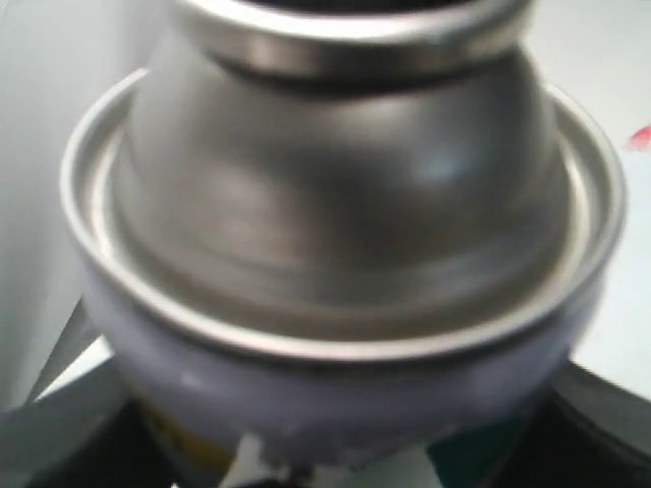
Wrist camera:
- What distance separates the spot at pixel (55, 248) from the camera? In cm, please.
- The camera is 69.9 cm from the spot at pixel (55, 248).
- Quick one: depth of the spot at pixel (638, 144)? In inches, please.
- The camera is 14.7 in from the spot at pixel (638, 144).
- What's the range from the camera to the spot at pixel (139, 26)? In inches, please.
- Roughly 25.5 in from the viewpoint.
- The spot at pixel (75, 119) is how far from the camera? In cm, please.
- I'd estimate 64.3 cm.
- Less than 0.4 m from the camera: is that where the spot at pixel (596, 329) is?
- Yes
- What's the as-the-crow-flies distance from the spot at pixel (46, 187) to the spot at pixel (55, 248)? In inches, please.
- 3.6 in
